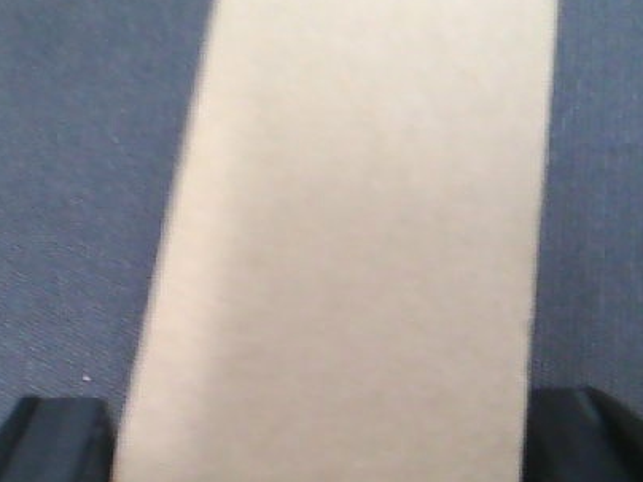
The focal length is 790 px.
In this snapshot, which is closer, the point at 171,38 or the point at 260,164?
the point at 260,164

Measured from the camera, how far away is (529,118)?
9.3 centimetres

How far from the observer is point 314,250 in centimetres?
8.7

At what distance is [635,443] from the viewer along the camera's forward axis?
85 millimetres

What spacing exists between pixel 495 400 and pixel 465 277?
0.01 metres

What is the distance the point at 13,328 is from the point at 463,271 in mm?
220

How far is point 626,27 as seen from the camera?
0.30 m

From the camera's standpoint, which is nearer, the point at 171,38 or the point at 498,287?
the point at 498,287

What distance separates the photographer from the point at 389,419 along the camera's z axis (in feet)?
0.28

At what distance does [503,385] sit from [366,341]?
1.6 centimetres

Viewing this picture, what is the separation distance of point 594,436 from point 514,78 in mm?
42

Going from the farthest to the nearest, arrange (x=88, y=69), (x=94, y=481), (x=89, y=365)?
1. (x=88, y=69)
2. (x=89, y=365)
3. (x=94, y=481)

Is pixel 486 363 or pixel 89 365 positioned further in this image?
pixel 89 365

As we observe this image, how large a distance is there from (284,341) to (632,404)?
8.24 inches

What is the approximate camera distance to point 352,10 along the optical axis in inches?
3.67

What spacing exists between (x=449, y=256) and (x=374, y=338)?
0.041ft

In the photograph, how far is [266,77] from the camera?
3.62 inches

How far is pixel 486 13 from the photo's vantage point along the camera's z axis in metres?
0.09

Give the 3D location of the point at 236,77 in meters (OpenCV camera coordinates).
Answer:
(-0.010, -0.019, 0.092)

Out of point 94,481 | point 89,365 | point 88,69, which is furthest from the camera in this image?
point 88,69

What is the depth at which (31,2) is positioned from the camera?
11.92 inches

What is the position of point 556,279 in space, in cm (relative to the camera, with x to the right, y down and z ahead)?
(8.0, 1.3, 27.2)

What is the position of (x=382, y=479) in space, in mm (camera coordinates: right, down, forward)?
(6, 25, 83)
